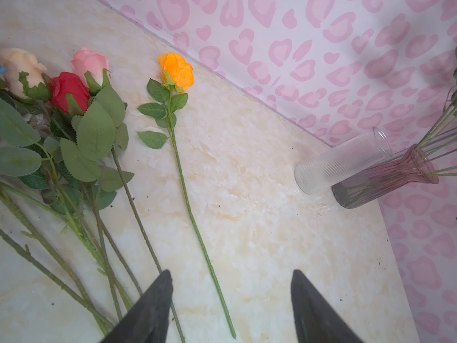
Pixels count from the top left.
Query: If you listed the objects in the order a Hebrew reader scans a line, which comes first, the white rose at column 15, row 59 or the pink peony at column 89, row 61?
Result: The pink peony
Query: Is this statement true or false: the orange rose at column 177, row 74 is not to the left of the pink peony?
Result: True
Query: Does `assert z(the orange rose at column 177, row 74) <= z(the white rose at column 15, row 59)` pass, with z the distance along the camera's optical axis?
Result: No
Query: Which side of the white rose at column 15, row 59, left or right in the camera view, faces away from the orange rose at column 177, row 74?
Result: Left
